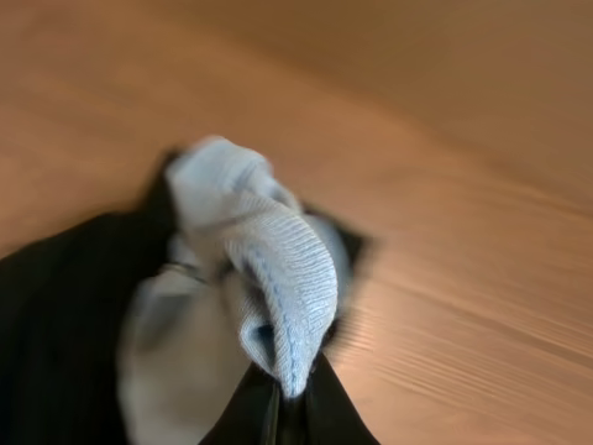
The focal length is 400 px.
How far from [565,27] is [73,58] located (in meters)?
0.58

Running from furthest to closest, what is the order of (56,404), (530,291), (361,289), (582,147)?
(582,147)
(530,291)
(361,289)
(56,404)

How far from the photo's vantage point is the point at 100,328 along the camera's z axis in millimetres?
321

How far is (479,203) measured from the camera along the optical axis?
1.420 ft

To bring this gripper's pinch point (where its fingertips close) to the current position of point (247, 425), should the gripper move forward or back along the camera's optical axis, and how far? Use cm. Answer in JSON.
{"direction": "back", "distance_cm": 3.6}

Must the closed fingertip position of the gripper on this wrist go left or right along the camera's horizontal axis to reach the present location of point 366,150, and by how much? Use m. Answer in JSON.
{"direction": "right", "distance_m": 0.073}

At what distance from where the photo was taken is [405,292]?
1.298 feet

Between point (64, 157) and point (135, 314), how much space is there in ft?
0.51

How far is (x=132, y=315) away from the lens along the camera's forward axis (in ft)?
1.08

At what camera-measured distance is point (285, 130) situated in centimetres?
40.3

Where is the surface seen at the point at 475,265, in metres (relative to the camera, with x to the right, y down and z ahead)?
(0.186, 0.044, 0.417)

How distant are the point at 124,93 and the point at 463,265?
1.234 feet

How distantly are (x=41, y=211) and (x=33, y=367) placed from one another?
12.7 cm

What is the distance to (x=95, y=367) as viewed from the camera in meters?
0.32

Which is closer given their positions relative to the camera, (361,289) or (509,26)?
(361,289)

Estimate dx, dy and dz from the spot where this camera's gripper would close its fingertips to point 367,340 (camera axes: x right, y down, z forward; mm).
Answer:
(68, 77, 283)

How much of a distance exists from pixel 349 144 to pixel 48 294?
0.991ft

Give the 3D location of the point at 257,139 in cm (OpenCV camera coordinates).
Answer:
(-3.8, -8.2, 39.5)

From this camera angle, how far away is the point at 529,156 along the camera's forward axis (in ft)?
1.50

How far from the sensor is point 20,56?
363 mm

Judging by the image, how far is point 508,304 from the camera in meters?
0.42

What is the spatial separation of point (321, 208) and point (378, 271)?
0.273ft

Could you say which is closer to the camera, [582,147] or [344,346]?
[344,346]

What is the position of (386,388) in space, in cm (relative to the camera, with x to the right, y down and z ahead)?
(8.4, 15.5, 37.3)

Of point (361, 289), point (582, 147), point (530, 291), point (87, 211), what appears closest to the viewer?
point (87, 211)

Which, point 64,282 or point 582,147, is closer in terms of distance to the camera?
point 64,282

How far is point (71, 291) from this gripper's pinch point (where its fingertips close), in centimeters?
28.8
